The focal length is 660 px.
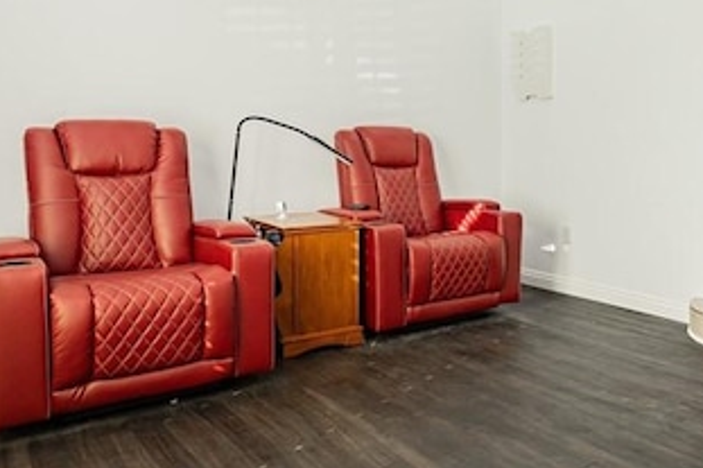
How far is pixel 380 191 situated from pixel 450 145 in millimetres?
948

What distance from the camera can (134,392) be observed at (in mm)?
2873

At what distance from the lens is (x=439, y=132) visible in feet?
15.8

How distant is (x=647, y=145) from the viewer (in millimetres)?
3866

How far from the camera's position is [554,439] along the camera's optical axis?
7.77 ft

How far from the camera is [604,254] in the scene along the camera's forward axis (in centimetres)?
425

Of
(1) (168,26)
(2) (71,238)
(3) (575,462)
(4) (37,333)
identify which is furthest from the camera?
(1) (168,26)

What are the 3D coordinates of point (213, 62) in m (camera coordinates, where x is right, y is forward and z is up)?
(-0.76, 3.97, 1.00)

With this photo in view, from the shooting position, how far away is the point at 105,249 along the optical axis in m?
3.33

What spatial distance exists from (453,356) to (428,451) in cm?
104

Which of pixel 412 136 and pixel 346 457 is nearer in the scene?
pixel 346 457

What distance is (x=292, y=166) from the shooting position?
4.28m

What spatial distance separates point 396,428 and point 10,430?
1.40 metres

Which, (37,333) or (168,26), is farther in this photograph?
(168,26)

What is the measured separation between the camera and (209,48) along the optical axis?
3.95 meters

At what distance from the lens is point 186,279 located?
2960mm

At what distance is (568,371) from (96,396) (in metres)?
1.94

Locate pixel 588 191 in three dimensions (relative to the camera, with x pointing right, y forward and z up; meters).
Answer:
(1.63, 4.34, 0.29)

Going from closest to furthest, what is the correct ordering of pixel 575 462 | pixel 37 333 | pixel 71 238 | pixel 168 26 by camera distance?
1. pixel 575 462
2. pixel 37 333
3. pixel 71 238
4. pixel 168 26

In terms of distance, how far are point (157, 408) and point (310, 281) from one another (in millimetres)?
935

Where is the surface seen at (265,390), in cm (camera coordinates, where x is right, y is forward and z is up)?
(-34, 310, -66)

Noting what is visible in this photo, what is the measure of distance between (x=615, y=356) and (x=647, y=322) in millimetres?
710
